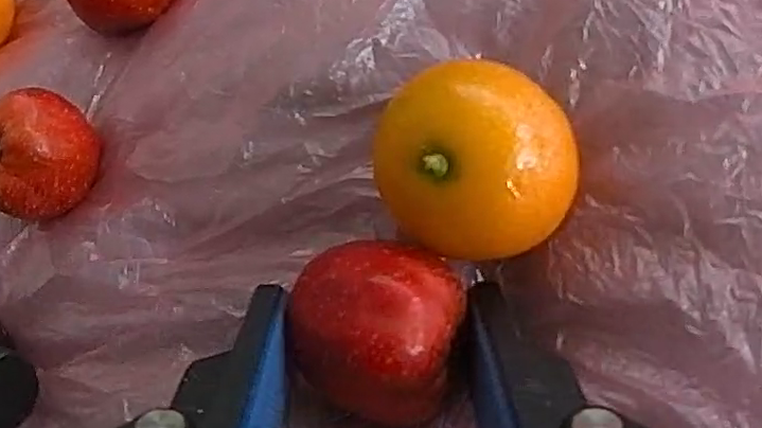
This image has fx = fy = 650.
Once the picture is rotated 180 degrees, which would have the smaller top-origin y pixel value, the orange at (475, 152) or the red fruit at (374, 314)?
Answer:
the red fruit
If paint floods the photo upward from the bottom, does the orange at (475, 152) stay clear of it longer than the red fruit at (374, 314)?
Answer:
yes
